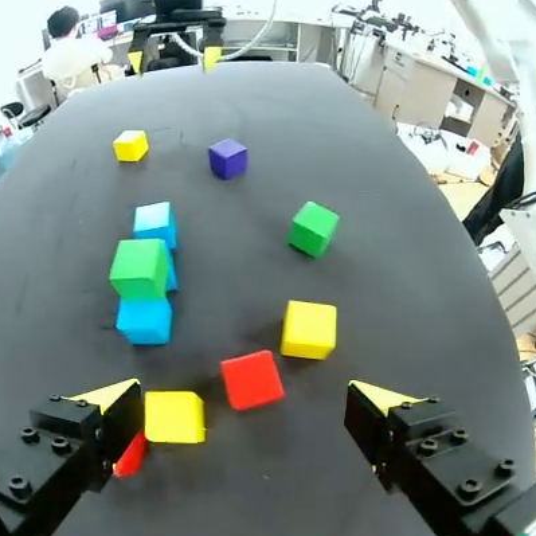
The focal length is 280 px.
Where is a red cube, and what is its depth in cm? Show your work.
Position in the image: (253, 380)
Opposite edges: (224, 388), (278, 373)
Size in pixels = √((278 - 224)² + (388 - 373)²) = 56 px
Physical size ≈ 3.3 cm
Depth = focal length · physical size / size in pixels = 280 · 3.3 / 56 = 16.5 cm
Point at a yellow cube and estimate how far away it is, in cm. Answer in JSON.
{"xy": [173, 417], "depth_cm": 14.5}
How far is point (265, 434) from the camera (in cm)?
16.6
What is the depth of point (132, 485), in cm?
14.4
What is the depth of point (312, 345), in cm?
17.2
